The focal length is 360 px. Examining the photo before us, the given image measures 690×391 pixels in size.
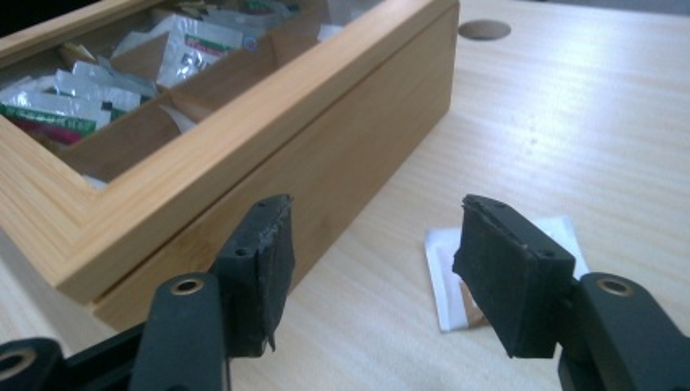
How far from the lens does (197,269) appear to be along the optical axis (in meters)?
0.12

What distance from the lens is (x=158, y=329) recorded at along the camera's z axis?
0.180 ft

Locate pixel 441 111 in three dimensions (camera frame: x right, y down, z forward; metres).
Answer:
(0.068, -0.058, 0.247)

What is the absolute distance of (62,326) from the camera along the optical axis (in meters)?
0.18

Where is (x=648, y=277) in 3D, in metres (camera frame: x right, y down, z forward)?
(0.137, 0.037, 0.158)

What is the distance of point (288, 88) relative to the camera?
0.13 meters

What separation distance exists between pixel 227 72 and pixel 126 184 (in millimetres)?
102

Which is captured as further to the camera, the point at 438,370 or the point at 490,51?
the point at 490,51

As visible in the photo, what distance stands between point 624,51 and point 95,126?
14.80 inches

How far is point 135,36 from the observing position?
0.805ft

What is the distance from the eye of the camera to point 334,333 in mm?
157

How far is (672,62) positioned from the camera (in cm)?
26.7

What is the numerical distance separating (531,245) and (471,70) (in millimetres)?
256

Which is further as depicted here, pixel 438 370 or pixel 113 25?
pixel 113 25

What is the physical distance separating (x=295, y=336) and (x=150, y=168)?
3.72 inches

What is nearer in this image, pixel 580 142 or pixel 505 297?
pixel 505 297

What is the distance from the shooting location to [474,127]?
0.24 metres
